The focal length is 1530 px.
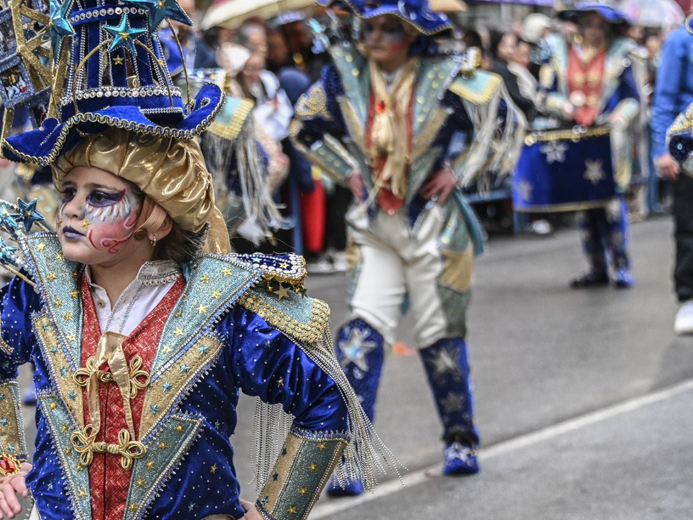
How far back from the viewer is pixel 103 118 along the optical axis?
2.91m

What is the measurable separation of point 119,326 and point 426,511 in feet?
9.78

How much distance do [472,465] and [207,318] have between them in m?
3.50

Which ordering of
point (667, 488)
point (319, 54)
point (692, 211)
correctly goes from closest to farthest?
1. point (667, 488)
2. point (692, 211)
3. point (319, 54)

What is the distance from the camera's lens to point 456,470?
20.9 feet

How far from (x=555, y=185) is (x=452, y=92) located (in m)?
5.75

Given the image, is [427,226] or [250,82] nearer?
[427,226]

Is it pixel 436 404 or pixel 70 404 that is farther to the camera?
pixel 436 404

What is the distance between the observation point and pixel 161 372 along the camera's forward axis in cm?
304

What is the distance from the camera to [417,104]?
625 cm

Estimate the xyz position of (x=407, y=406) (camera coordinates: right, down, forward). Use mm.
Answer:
(304, 731, 7686)

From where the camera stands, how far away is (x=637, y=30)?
18756mm

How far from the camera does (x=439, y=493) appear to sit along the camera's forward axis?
614 cm

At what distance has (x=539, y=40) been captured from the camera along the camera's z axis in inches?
634

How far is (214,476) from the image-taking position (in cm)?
308

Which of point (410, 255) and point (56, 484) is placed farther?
point (410, 255)

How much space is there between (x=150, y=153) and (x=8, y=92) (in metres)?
0.41

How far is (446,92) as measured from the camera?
20.6ft

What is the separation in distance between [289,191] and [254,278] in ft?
30.0

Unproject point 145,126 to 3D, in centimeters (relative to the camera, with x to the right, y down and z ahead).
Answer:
(-39, -26, 292)

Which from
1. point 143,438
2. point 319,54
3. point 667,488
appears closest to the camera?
point 143,438

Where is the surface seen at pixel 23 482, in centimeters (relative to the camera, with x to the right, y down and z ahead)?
(-67, 46, 317)

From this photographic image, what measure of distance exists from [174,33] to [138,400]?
2.53 ft
